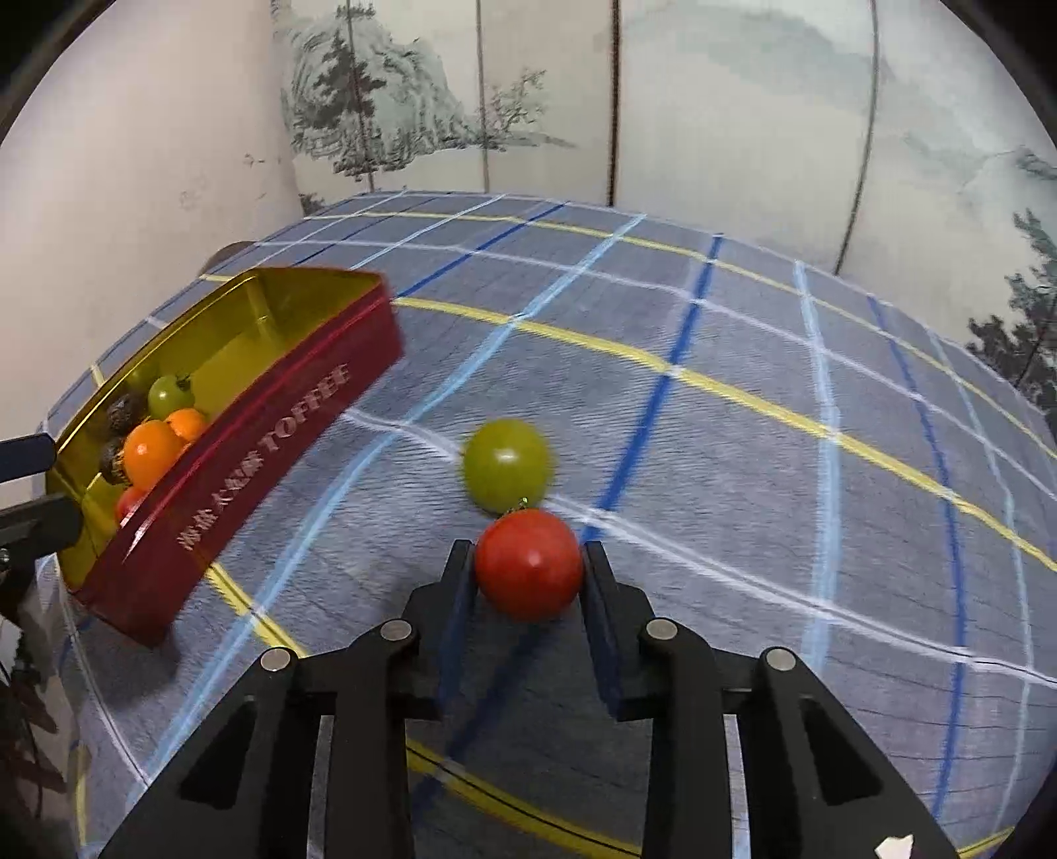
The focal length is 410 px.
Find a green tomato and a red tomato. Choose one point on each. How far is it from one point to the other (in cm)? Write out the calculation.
Green tomato: at (508, 463), depth: about 13.9 cm
Red tomato: at (526, 559), depth: about 10.1 cm
Gap in the image plane: about 2.4 cm
Depth gap = 13.9 - 10.1 = 3.8 cm
Total distance = sqrt(gap in the image plane^2 + depth gap^2) = sqrt(2.4^2 + 3.8^2) = 4.5 cm
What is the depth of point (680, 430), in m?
0.188
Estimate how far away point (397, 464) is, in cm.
17.2
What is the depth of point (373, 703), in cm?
5.6
